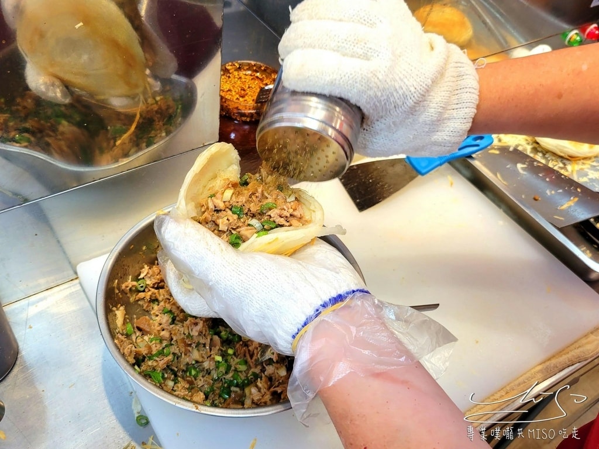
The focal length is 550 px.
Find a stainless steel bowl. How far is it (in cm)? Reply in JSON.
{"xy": [110, 298], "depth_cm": 51.8}
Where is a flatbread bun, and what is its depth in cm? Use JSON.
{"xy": [230, 170], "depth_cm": 54.8}
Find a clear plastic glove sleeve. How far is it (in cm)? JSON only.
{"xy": [363, 349], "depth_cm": 42.4}
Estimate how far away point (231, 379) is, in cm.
52.7
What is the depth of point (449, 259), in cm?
67.9
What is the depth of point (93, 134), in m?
0.50
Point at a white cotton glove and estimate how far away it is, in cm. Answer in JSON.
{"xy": [258, 280], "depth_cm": 44.2}
